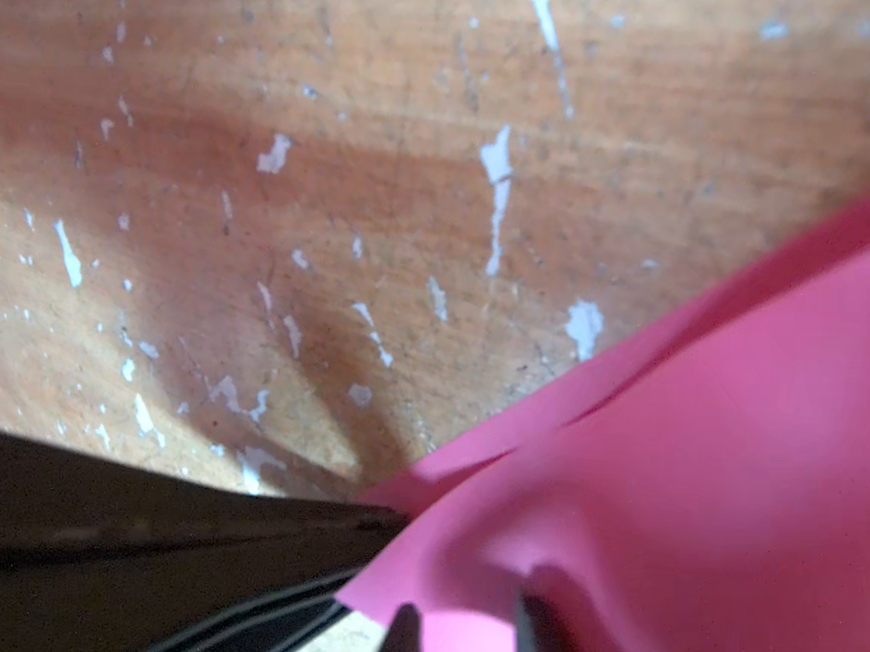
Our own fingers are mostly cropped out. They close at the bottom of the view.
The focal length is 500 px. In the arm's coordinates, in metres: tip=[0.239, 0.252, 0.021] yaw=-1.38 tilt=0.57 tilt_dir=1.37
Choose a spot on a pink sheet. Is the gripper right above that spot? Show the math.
Pink sheet: pixel (754, 494)
Spot straight below the gripper: (476, 622)
Gap right in the picture ≈ 0.042 m
Gap up in the picture ≈ 0.038 m
Picture right, in the arm's axes = (cos(yaw), sin(yaw)) = (cos(-1.38), sin(-1.38)) = (0.190, -0.982)
Picture up, in the arm's axes = (-sin(yaw), cos(yaw)) = (0.982, 0.190)
Move = gap right · picture right + gap up · picture up = 0.042 · (0.190, -0.982) + 0.038 · (0.982, 0.190) = (0.045, -0.034) m
Goal = tip + move = (0.239, 0.252) + (0.045, -0.034) = (0.284, 0.218) m
Length of the move = √(0.045² + (-0.034)²) = 0.056 m
Lined up (within 0.02 m)? 0.056 ≥ 0.02, so no
